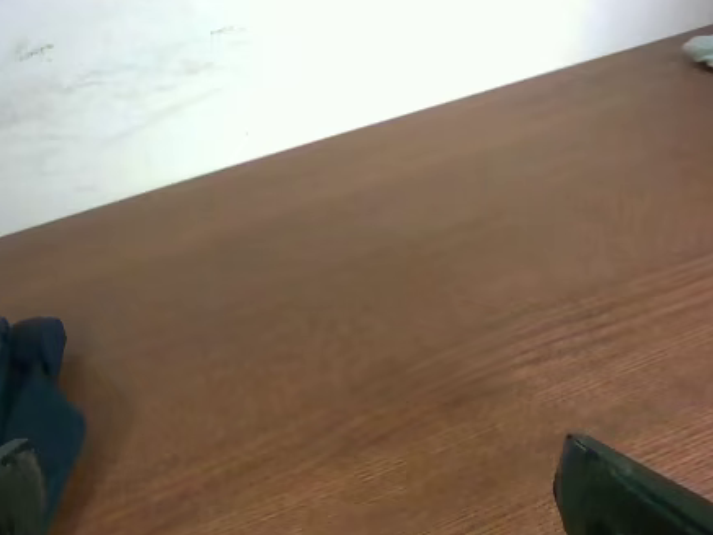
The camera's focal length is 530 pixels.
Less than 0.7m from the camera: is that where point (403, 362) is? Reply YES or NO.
YES

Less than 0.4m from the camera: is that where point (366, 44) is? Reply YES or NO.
NO

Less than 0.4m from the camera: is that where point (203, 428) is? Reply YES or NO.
YES

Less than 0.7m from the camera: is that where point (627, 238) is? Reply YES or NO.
YES

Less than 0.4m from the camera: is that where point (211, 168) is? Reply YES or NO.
NO

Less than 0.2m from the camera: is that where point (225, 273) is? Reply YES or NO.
NO

